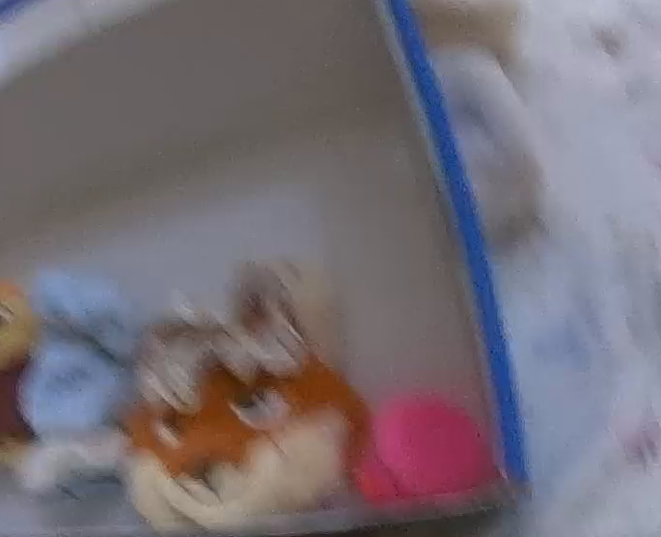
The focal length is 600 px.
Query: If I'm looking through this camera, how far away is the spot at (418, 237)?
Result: about 289 mm
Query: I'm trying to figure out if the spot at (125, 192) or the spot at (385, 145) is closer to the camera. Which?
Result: the spot at (385, 145)
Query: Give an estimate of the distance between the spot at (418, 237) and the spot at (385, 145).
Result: about 60 mm
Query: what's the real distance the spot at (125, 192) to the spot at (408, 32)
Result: about 240 mm
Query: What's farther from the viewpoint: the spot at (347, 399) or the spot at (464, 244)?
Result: the spot at (347, 399)
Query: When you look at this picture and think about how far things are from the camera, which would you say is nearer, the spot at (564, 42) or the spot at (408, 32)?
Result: the spot at (408, 32)
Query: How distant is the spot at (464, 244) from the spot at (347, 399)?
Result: about 105 mm
